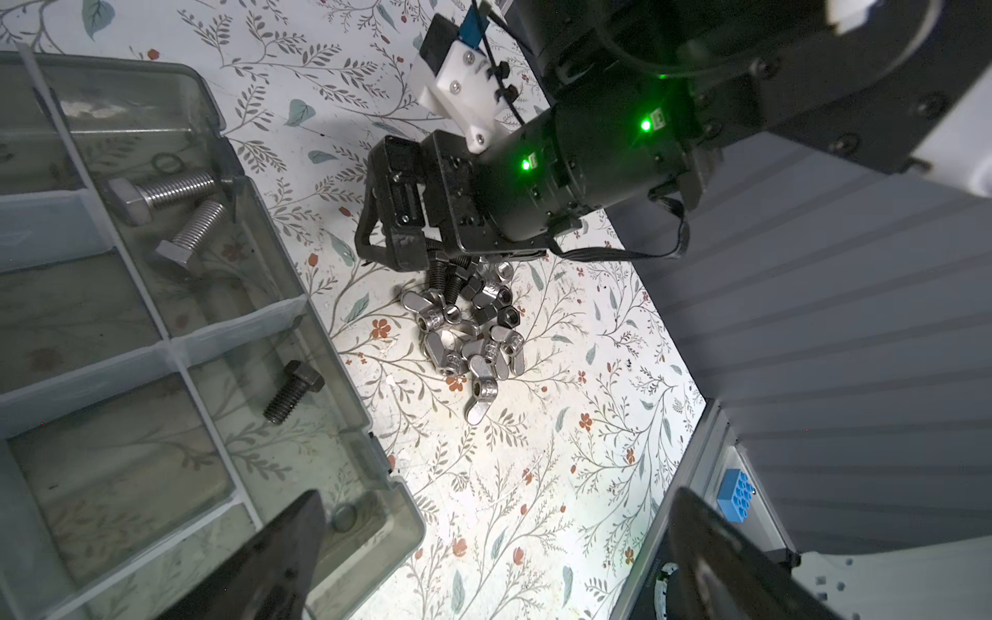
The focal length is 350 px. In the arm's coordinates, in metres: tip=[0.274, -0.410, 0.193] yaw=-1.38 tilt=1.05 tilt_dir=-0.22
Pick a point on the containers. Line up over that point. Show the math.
Containers: at (241, 326)
Where the gripper would land: (336, 503)
Error right in the image ~ -0.074 m
Error up in the image ~ 0.080 m
Image right, in the arm's axes = (cos(yaw), sin(yaw)) = (cos(-1.38), sin(-1.38)) = (0.190, -0.982)
Image up, in the arm's axes = (-sin(yaw), cos(yaw)) = (0.982, 0.190)
Move = error right * image right + error up * image up = -0.074 * (0.190, -0.982) + 0.080 * (0.982, 0.190) = (0.065, 0.088) m
Goal = tip + move = (0.274, -0.410) + (0.065, 0.088) = (0.339, -0.322) m
Length of the move = sqrt(0.065**2 + 0.088**2) = 0.109 m
Lined up to begin with (within 0.02 m)? 0.109 >= 0.02, so no
